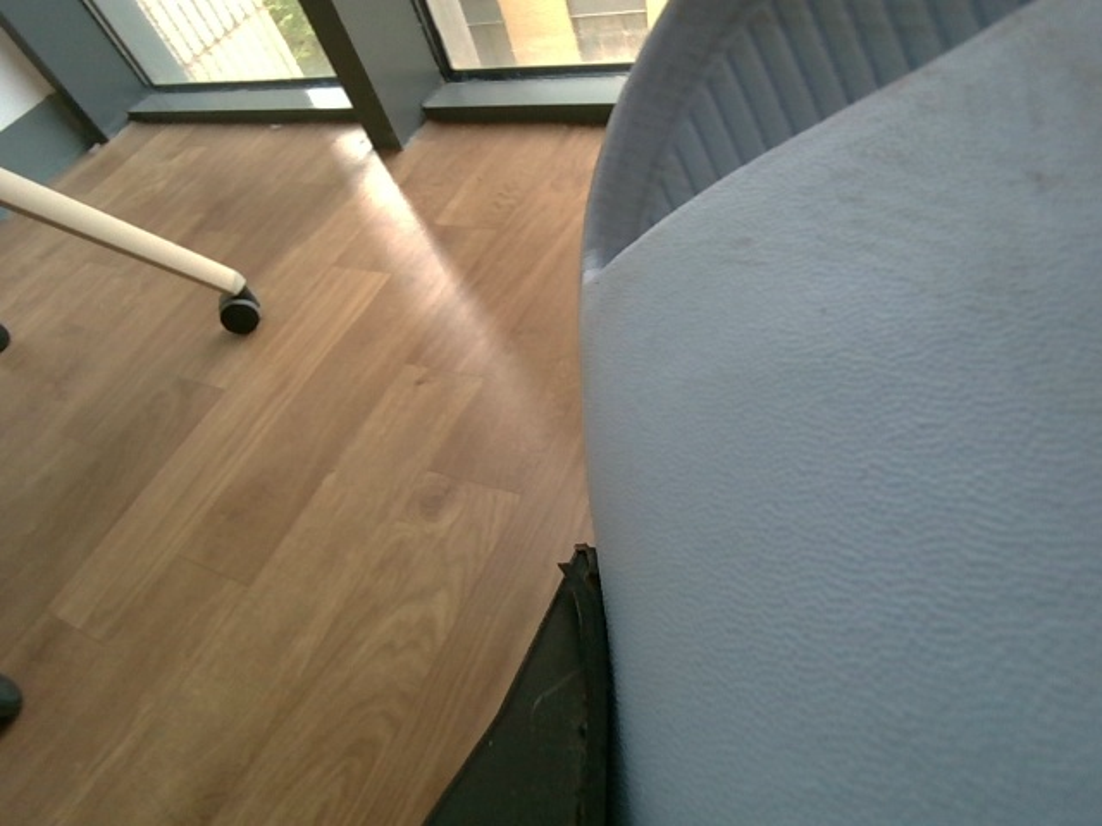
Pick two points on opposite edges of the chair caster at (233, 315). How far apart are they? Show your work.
True span ≈ 5.2 cm
Edge pixels: (220, 321), (259, 306)
Span in the image = √((259 − 220)² + (321 − 306)²) = 42 px
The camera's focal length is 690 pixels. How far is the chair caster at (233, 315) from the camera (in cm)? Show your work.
Distance from the camera = focal length × true span / span in the image = 690 × 5.2 / 42 = 85.4 cm
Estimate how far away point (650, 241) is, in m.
0.079
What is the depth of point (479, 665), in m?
0.562
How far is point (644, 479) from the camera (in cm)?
7.4
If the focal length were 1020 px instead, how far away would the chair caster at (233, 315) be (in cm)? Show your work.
Distance from the camera = focal length × true span / span in the image = 1020 × 5.2 / 42 = 126.3 cm
